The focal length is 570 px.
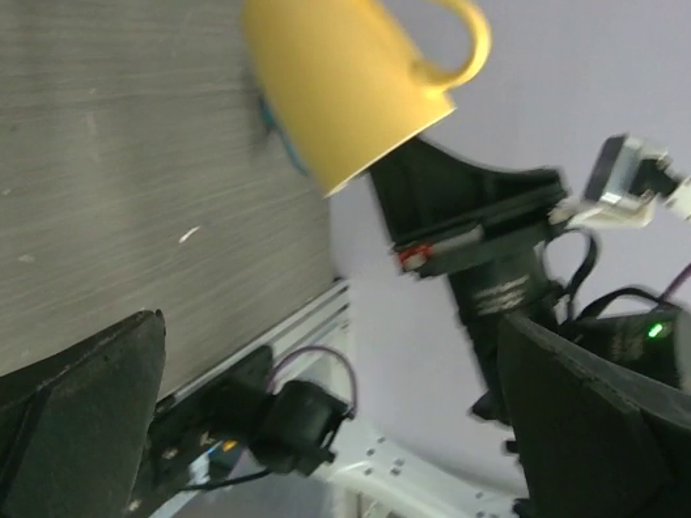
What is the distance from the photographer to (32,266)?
0.41 meters

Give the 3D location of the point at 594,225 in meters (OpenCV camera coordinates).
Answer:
(0.137, -0.018, 0.312)

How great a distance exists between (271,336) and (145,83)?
0.35 meters

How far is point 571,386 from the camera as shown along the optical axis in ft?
0.33

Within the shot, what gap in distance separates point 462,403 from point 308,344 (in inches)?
9.95

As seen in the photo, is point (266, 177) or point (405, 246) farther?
point (266, 177)

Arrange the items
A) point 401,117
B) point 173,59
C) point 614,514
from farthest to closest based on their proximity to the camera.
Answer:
point 173,59, point 401,117, point 614,514

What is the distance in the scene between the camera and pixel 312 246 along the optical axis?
2.519ft

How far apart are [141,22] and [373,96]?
295 millimetres

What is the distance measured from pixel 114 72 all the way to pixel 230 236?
21.4 centimetres

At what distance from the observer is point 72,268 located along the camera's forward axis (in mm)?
438

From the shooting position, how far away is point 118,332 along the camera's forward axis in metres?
0.12

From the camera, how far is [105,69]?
438 mm

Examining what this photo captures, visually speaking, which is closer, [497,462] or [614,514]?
[614,514]

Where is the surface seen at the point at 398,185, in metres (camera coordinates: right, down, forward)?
(0.030, -0.042, 0.324)

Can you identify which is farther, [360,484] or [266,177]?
[266,177]

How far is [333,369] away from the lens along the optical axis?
0.88m

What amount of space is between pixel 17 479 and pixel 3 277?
1.196ft

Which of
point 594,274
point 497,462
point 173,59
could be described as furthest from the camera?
point 497,462

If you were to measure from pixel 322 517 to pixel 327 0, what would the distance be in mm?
846

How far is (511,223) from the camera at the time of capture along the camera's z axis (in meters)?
0.31

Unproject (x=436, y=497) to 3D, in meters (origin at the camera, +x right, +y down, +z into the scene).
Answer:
(0.085, 0.224, 0.532)

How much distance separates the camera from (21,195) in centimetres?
39.2
